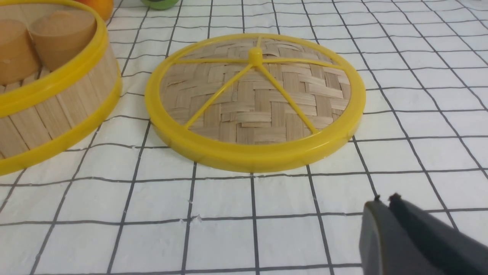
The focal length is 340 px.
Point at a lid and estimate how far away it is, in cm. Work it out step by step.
Location: (255, 99)
Edges: (145, 102), (365, 102)
Size in the image = 365 - 145 = 220 px
Real size ≈ 21.2 cm
Distance from the camera = focal length · real size / size in the image = 340 · 21.2 / 220 = 32.8 cm
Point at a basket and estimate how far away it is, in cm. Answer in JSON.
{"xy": [57, 103], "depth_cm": 29.6}
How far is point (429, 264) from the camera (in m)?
0.078
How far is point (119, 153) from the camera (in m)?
0.318
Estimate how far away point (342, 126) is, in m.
0.306
